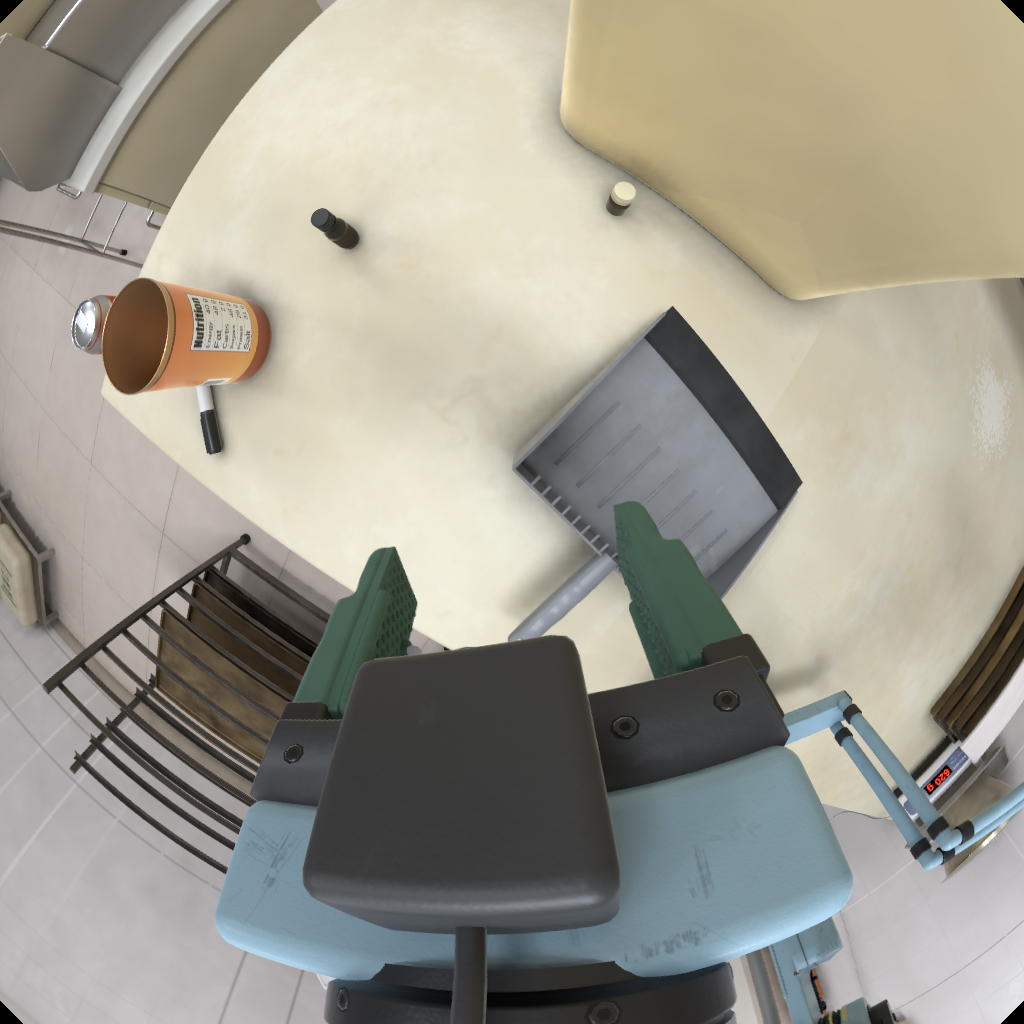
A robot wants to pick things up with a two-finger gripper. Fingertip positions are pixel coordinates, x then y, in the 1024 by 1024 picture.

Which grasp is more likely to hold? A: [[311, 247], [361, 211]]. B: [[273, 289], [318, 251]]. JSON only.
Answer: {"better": "A", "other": "misses"}

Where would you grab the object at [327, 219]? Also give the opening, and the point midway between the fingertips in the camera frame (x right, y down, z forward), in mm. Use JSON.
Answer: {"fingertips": [[321, 247], [351, 211]], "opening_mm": 42, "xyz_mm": [-156, -252, 299]}

